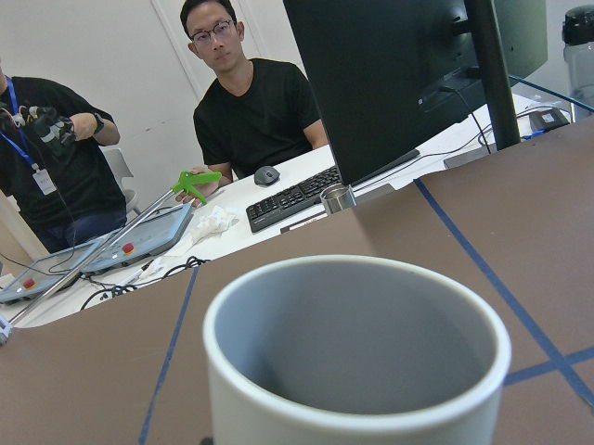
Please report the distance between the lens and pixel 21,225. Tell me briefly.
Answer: Relative to the camera, pixel 21,225 sits at a depth of 142.1 centimeters.
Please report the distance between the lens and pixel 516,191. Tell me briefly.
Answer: Relative to the camera, pixel 516,191 sits at a depth of 57.1 centimeters.
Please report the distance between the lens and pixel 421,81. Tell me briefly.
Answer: Relative to the camera, pixel 421,81 sits at a depth of 70.9 centimeters.
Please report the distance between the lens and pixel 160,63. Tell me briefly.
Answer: Relative to the camera, pixel 160,63 sits at a depth of 236.3 centimeters.
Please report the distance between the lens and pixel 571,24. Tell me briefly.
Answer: Relative to the camera, pixel 571,24 sits at a depth of 68.6 centimeters.
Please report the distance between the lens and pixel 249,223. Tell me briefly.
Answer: Relative to the camera, pixel 249,223 sits at a depth of 107.8 centimeters.
